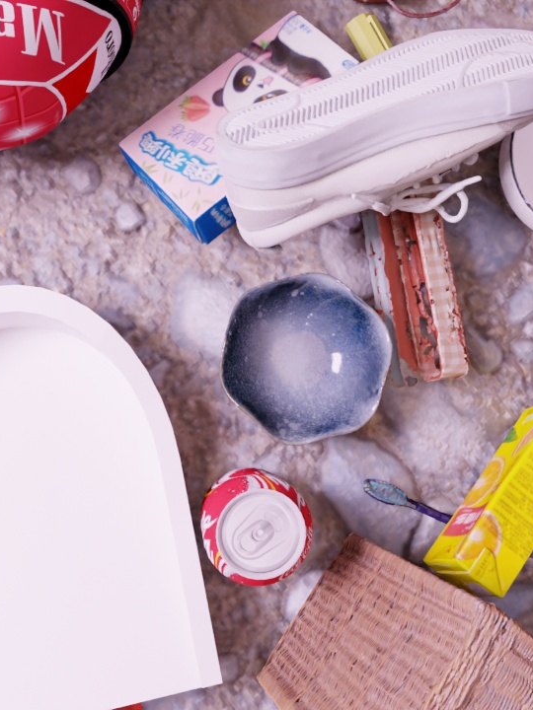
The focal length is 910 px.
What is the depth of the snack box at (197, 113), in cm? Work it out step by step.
Edge pixels: (159, 199), (332, 39)
Physical size ≈ 15.4 cm
Size in pixels = √((332 − 159)² + (199 − 39)²) = 236 px
Depth = focal length × physical size ÷ size in pixels = 910 × 15.4 ÷ 236 = 59.4 cm
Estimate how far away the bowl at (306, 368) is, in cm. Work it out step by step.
Edge pixels: (222, 355), (392, 355)
Physical size ≈ 11.1 cm
Size in pixels = 392 − 222 = 170 px
Depth = focal length × physical size ÷ size in pixels = 910 × 11.1 ÷ 170 = 59.4 cm
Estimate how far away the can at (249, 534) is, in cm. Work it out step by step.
Edge pixels: (255, 468), (255, 586)
Physical size ≈ 7.3 cm
Size in pixels = 586 − 468 = 118 px
Depth = focal length × physical size ÷ size in pixels = 910 × 7.3 ÷ 118 = 56.3 cm
